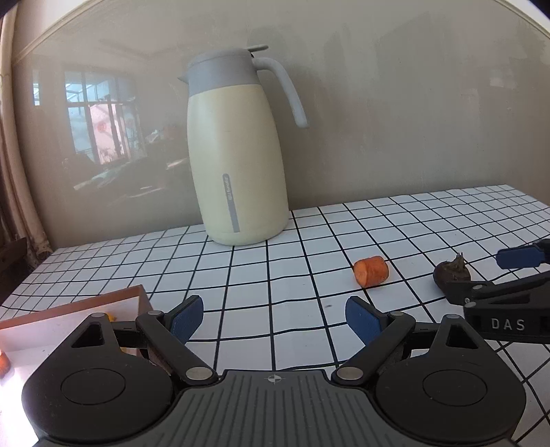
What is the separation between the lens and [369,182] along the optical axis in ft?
1.540

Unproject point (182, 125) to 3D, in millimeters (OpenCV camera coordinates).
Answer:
(-167, -203, 413)

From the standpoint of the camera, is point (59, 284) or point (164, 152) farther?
point (164, 152)

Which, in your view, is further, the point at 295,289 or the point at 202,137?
the point at 202,137

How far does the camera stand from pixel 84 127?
0.392m

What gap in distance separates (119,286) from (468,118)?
73.2 cm

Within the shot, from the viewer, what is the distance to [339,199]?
0.482m

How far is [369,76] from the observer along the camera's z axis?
0.383 m

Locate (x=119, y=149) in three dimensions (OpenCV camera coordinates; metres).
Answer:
(-0.308, -0.175, 0.420)

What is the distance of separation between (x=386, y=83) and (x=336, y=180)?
0.727 ft

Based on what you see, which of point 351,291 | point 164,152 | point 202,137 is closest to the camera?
point 351,291

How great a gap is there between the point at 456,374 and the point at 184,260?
347 mm

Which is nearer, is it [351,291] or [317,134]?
[351,291]

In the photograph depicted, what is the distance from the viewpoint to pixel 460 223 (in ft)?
1.076

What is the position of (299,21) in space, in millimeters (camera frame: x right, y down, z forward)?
(43, -384, 336)

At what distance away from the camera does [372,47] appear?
35.6 cm

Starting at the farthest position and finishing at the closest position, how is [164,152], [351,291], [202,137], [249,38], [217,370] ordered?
[164,152], [249,38], [202,137], [351,291], [217,370]

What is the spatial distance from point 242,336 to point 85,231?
512 millimetres

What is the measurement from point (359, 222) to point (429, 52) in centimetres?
40.2

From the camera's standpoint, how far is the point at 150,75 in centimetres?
36.5

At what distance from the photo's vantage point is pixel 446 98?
15.44 inches

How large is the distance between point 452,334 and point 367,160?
0.432 m

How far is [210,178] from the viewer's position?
0.320m
